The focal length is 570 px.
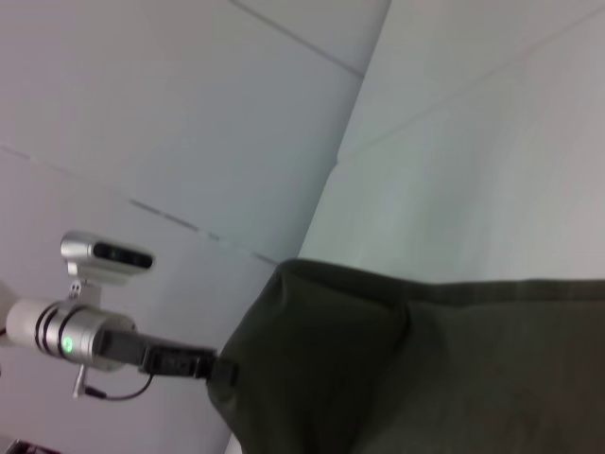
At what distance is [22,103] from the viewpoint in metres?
0.928

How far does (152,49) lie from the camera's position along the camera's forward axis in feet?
3.274

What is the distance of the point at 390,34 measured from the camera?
1052 mm

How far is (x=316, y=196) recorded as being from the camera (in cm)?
108.7

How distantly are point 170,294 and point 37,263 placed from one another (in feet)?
0.705

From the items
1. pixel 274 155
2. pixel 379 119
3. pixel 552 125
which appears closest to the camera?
pixel 552 125

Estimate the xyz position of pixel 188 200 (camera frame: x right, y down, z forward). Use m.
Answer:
(-0.210, -0.052, 1.009)

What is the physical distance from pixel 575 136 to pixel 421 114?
1.054ft

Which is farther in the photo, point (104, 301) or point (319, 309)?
point (104, 301)

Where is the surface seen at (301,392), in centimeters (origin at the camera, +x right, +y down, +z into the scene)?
(-0.6, 14.8, 52.3)

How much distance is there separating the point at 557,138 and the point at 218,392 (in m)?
0.361

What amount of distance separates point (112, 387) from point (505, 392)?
73.2 centimetres

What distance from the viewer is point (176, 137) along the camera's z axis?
1.006 meters

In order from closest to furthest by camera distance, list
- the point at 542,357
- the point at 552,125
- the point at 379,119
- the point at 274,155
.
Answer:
the point at 542,357
the point at 552,125
the point at 379,119
the point at 274,155

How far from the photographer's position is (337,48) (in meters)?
1.113

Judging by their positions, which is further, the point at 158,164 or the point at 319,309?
the point at 158,164

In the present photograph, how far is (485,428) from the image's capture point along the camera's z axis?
0.399m

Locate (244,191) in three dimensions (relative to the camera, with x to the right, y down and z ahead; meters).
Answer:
(-0.116, -0.069, 1.043)

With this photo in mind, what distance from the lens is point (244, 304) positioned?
1035 millimetres

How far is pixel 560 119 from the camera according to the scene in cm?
48.5

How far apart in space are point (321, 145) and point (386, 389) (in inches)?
25.59

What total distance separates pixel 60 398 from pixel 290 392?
1.837 ft
